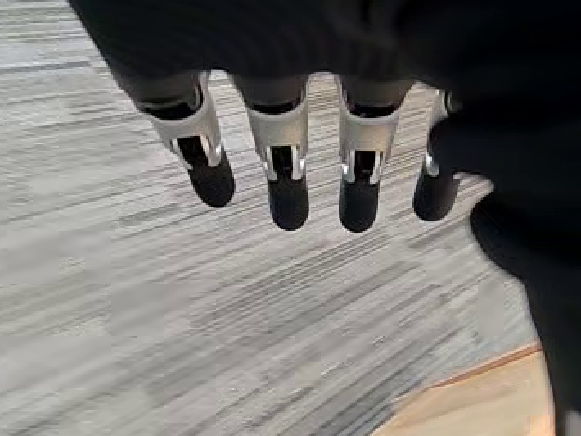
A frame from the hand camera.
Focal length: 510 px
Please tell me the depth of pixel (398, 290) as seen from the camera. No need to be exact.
Its depth is about 825 mm.

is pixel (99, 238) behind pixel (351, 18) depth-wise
yes

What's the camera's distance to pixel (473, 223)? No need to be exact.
Approximately 69 mm.

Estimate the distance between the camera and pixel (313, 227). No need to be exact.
The depth is 815 mm.

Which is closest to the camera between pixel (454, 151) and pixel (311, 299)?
Pixel (454, 151) is closer.

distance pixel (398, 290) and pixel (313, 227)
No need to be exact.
178 mm

